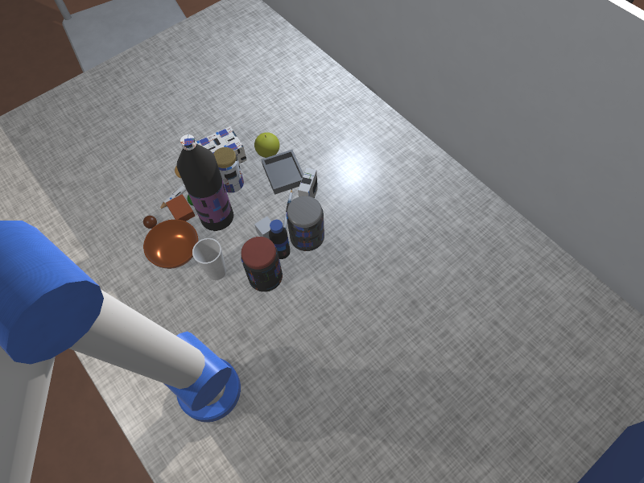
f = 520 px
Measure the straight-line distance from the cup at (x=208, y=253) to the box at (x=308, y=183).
Somewhere around 0.30 metres.
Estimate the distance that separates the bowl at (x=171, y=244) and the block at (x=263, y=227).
0.25 metres
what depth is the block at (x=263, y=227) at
Somewhere near 1.31 metres.
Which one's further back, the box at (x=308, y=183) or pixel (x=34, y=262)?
The box at (x=308, y=183) is further away.
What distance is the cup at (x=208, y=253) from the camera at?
The depth is 1.27 metres.
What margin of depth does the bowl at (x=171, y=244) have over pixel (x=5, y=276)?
by 0.84 metres
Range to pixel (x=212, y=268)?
It's roughly 1.22 metres from the lens.
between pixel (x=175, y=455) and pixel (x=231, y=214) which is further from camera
Looks like pixel (x=231, y=214).
